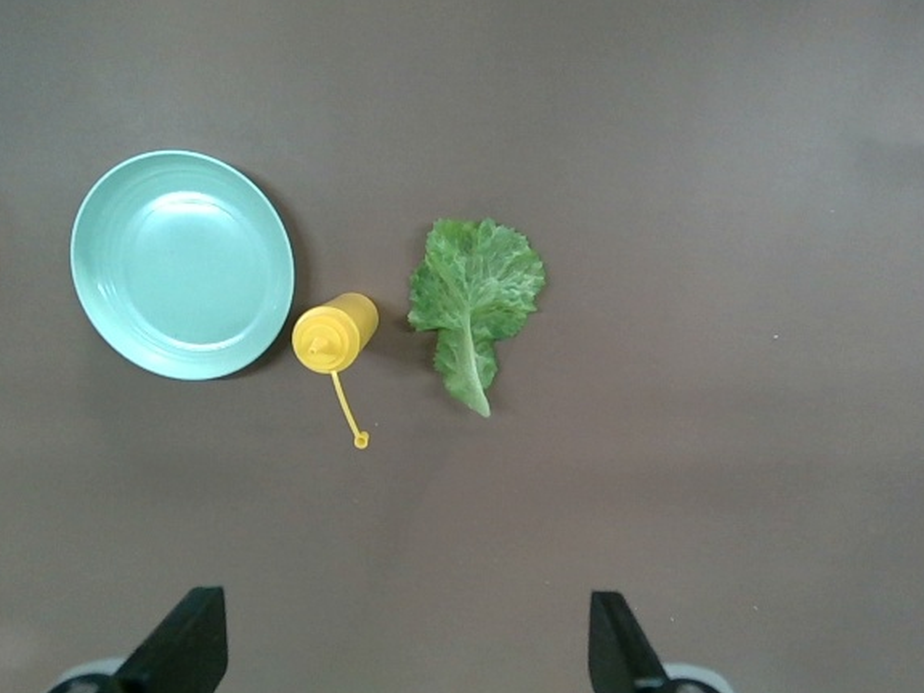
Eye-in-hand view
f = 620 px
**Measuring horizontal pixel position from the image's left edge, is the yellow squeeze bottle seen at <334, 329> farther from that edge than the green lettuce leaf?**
No.

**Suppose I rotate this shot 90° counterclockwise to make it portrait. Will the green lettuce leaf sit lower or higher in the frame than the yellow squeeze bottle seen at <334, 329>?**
Higher.

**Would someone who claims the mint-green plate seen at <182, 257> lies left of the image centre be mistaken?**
No.

